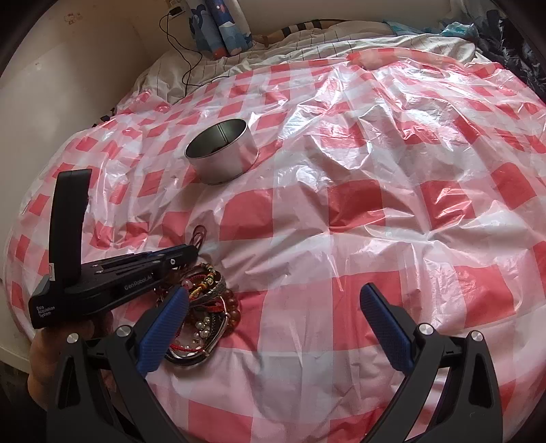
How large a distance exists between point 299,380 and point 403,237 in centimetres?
14.1

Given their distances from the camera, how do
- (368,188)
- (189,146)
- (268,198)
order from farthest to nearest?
(189,146), (268,198), (368,188)

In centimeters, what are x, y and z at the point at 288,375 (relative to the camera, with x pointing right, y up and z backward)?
(1.0, -10.0, -11.8)

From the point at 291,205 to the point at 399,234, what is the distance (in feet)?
0.348

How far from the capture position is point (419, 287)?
11.8cm

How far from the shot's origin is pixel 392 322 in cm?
7.2

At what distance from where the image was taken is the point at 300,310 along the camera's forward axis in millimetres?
145

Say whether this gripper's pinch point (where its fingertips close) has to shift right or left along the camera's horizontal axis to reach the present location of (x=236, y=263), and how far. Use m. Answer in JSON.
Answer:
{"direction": "left", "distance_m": 0.037}

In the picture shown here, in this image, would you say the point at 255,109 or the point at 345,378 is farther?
the point at 255,109

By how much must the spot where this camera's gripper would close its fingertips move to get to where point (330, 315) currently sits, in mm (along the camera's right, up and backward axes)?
(38, -23, -4)

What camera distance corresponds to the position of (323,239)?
185 millimetres

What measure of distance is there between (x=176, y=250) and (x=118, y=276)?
0.087 m

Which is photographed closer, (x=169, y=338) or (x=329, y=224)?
(x=169, y=338)

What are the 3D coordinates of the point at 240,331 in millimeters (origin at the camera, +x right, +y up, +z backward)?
(-28, -84, -157)

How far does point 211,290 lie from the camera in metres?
0.167

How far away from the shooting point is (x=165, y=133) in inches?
16.67

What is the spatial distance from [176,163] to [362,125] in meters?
0.308

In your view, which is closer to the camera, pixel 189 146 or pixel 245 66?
pixel 189 146

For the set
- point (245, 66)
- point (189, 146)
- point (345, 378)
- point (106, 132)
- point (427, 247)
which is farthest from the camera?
point (245, 66)

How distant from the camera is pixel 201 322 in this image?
155 mm

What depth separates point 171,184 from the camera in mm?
318

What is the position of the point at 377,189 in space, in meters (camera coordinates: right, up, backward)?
(0.101, 0.039, -0.186)

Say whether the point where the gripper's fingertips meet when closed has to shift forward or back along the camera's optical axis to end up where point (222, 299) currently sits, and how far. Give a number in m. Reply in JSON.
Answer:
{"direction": "forward", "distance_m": 0.037}

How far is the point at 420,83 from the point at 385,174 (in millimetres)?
338

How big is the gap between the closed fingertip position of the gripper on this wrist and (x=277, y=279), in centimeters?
4.4

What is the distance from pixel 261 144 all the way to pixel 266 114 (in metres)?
0.104

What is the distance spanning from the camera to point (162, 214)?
282 mm
